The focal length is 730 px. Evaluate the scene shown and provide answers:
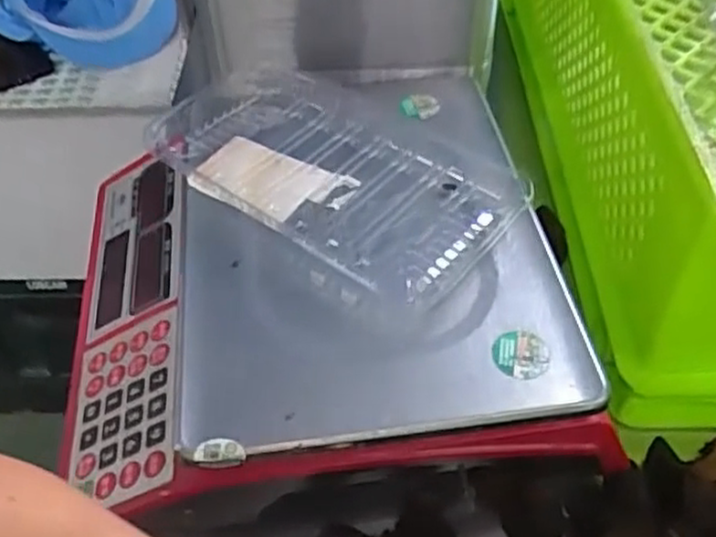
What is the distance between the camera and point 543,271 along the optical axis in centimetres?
41.6

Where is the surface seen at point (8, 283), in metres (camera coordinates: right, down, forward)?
(-0.496, 0.021, 1.035)

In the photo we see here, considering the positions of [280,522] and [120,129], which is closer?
[280,522]

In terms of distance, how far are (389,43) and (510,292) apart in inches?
9.24

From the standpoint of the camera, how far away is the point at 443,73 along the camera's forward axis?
0.577 meters

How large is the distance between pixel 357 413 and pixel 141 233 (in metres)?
0.229

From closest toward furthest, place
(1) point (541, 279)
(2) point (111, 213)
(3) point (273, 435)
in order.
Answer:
(3) point (273, 435) → (1) point (541, 279) → (2) point (111, 213)

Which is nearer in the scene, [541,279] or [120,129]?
[541,279]

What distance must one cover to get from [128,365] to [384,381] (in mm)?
161

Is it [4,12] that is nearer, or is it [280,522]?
[280,522]

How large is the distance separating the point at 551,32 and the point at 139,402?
1.449 ft

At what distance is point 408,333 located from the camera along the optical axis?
1.296 feet

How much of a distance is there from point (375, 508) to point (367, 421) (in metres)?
0.121

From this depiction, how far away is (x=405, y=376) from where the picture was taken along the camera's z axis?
0.378 m

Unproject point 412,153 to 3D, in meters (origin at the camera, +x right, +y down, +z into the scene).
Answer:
(0.035, -0.074, 0.468)

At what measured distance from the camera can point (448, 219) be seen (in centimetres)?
43.6

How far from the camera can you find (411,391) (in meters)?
0.370

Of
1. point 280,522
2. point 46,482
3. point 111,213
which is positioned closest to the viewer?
point 46,482

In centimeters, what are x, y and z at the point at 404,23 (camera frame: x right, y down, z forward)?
(3.3, -17.6, 52.5)

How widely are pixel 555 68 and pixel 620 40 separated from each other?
0.126 metres

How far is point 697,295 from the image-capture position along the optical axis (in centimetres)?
40.2

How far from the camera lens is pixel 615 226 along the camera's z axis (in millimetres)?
495

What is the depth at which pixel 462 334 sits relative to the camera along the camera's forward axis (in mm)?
391
